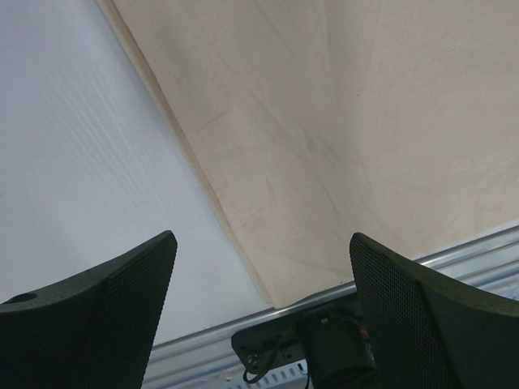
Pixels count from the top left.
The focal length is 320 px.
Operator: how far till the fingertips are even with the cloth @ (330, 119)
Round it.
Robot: The gripper's remaining advance to be level with the cloth @ (330, 119) is 11 cm.
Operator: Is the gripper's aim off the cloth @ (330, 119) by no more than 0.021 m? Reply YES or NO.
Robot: NO
